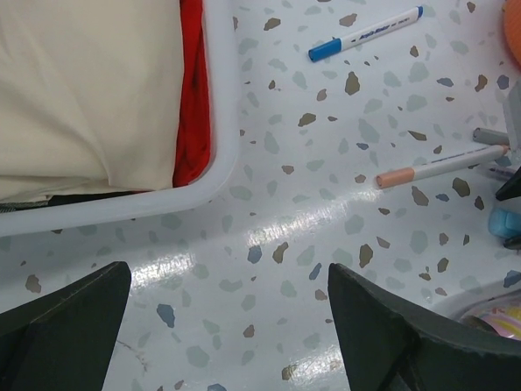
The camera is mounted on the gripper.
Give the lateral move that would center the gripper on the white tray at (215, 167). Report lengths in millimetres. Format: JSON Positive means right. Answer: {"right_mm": -9}
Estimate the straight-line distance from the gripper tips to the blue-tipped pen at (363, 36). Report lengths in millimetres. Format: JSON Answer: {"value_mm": 295}
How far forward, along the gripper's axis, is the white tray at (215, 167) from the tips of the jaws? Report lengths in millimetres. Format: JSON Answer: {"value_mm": 74}
